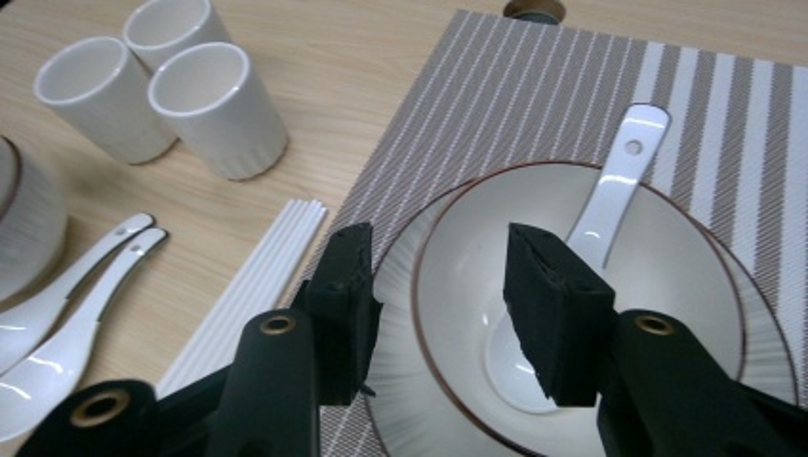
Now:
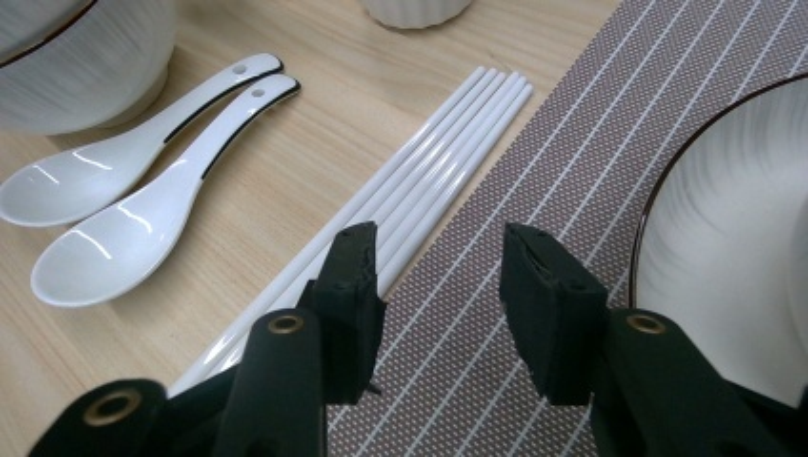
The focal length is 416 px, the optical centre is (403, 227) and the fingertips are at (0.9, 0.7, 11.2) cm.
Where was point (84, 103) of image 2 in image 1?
out of view
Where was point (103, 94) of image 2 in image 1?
[10, 278]
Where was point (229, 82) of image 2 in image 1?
[114, 243]
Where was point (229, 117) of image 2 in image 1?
[116, 268]
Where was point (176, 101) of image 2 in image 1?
[75, 262]
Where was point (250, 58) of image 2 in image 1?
[129, 219]
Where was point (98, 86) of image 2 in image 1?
[5, 273]
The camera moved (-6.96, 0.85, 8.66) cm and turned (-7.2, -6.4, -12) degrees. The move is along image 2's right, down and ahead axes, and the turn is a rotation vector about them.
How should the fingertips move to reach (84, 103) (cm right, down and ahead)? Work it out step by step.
In image 1: out of view, so can't triangulate
Depth ≈ 17.0 cm
Right of the camera ≈ -13.2 cm
Down from the camera ≈ -5.1 cm
From the fingertips = (right, down, depth) - fingertips = (-13.2, -5.1, 17.0) - (0.9, 0.7, 11.2) = (-14.1, -5.8, 5.8) cm
Between the fingers? no
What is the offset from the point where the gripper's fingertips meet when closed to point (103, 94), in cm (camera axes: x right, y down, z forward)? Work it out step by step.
In image 1: (10, 278)
Lens distortion: small
Corrected for the turn = (10, 278) rotated by (7.2, 6.4, 12) degrees = (92, 153)
Shift in y = 153 - 94 = 59 px
Pixels from centre = 153 - 227 = -74 px
Depth = (focal length × move down - pixels from centre × move ahead) / shift = (416 × 0.85 - (-74) × 8.66) / 59 = (353.6 - (-640.84)) / 59 = 994.44 / 59 = 16.9 cm
Right of the camera = (x - centre x) × depth / focal length = (103 - 403) × 16.9 / 416 = -12.2 cm
Down from the camera = (y - centre y) × depth / focal length = (94 - 227) × 16.9 / 416 = -5.4 cm
From the fingertips = (right, down, depth) - fingertips = (-12.2, -5.4, 16.9) - (0.9, 0.7, 11.2) = (-13.1, -6.1, 5.7) cm
Between the fingers? no
